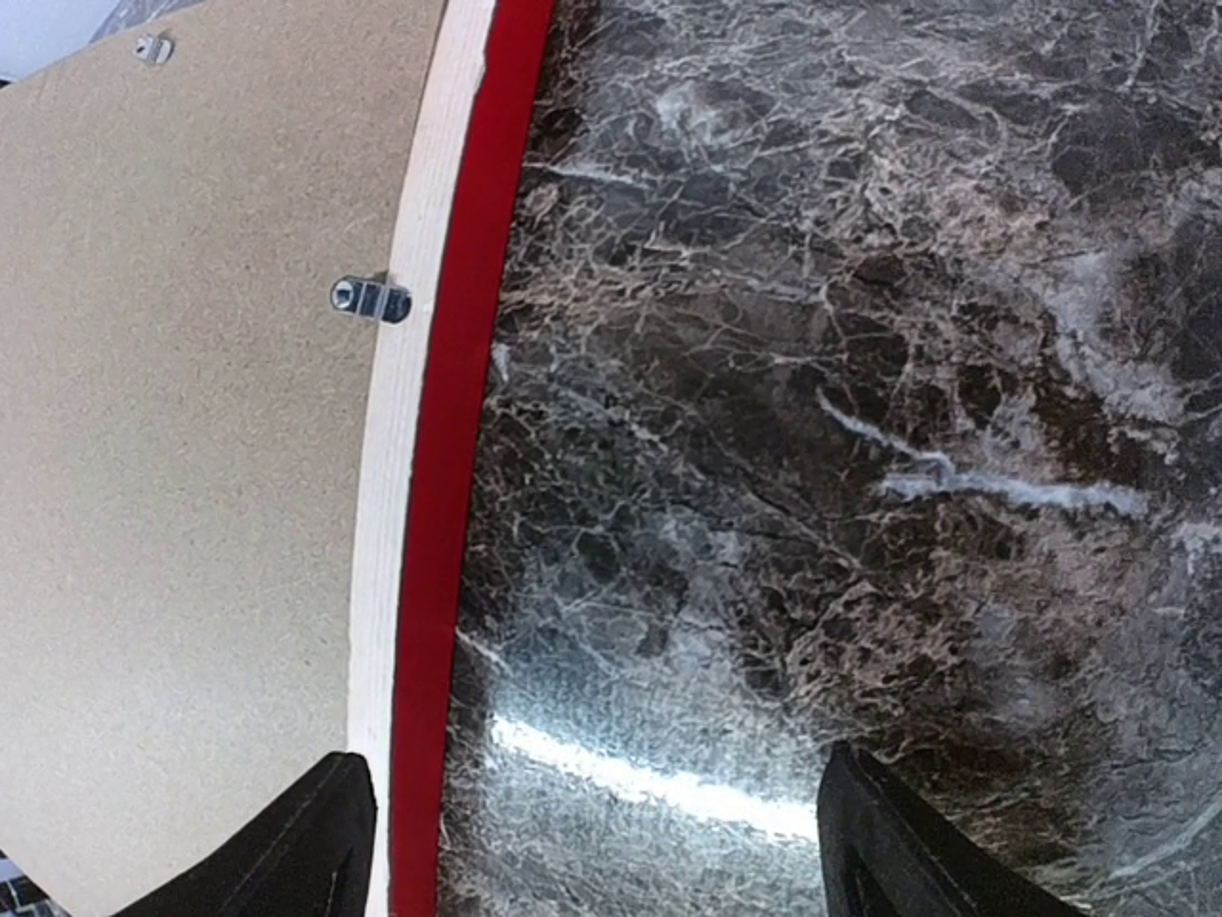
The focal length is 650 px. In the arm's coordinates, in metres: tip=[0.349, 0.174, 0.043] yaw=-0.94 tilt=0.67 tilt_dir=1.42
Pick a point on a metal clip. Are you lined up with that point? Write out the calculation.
Metal clip: pixel (375, 300)
Spot straight below the gripper: (677, 722)
Gap right in the image ≈ -0.059 m
Gap up in the image ≈ 0.087 m
Image right, in the arm's axes = (cos(yaw), sin(yaw)) = (cos(-0.94), sin(-0.94)) = (0.590, -0.808)
Image up, in the arm's axes = (-sin(yaw), cos(yaw)) = (0.808, 0.590)
Move = gap right × image right + gap up × image up = -0.059 × (0.590, -0.808) + 0.087 × (0.808, 0.590) = (0.035, 0.099) m
Goal = tip + move = (0.349, 0.174) + (0.035, 0.099) = (0.384, 0.273) m
Length of the move = √(0.035² + 0.099²) = 0.105 m
Lined up (within 0.02 m)? 0.105 ≥ 0.02, so no
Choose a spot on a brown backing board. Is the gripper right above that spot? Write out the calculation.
Brown backing board: pixel (188, 201)
Spot straight below the gripper: (677, 722)
Gap right in the image ≈ -0.149 m
Gap up in the image ≈ 0.136 m
Image right, in the arm's axes = (cos(yaw), sin(yaw)) = (cos(-0.94), sin(-0.94)) = (0.590, -0.808)
Image up, in the arm's axes = (-sin(yaw), cos(yaw)) = (0.808, 0.590)
Move = gap right × image right + gap up × image up = -0.149 × (0.590, -0.808) + 0.136 × (0.808, 0.590) = (0.022, 0.201) m
Goal = tip + move = (0.349, 0.174) + (0.022, 0.201) = (0.371, 0.375) m
Length of the move = √(0.022² + 0.201²) = 0.202 m
Lined up (within 0.02 m)? 0.202 ≥ 0.02, so no
